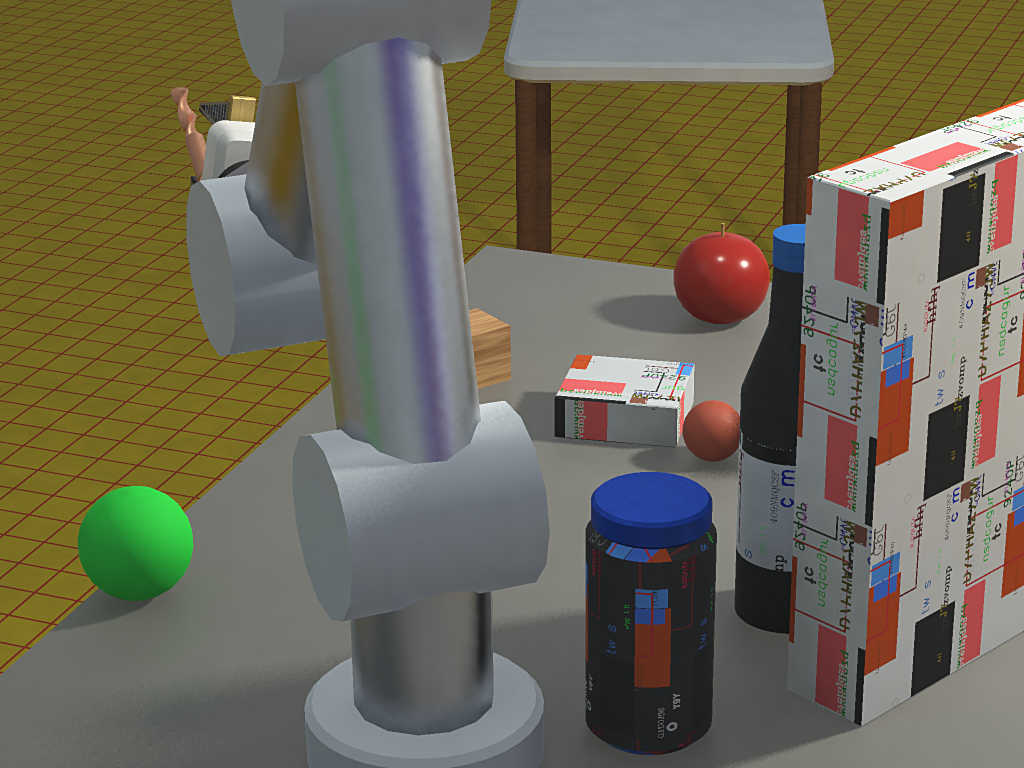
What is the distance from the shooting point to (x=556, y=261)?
6.360 ft

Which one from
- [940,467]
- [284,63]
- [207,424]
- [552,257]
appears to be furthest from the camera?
[207,424]

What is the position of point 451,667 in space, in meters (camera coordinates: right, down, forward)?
(-0.030, 0.141, 1.226)

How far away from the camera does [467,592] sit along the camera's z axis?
3.990 feet

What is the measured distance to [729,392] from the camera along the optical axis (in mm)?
1705

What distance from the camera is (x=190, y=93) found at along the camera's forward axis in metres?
4.70

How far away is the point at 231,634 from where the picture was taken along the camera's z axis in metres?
1.40

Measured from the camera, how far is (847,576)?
50.42 inches

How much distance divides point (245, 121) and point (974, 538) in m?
0.48

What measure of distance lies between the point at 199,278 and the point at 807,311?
0.33 metres

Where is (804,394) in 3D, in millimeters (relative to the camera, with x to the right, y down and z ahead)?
(150, 5, 1265)

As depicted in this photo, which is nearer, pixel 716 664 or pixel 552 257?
pixel 716 664

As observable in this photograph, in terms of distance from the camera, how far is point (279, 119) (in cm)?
121.6

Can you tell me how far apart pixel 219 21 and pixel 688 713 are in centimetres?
406.3

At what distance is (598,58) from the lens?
10.725 ft

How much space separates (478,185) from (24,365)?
989 millimetres

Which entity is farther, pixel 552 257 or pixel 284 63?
pixel 552 257
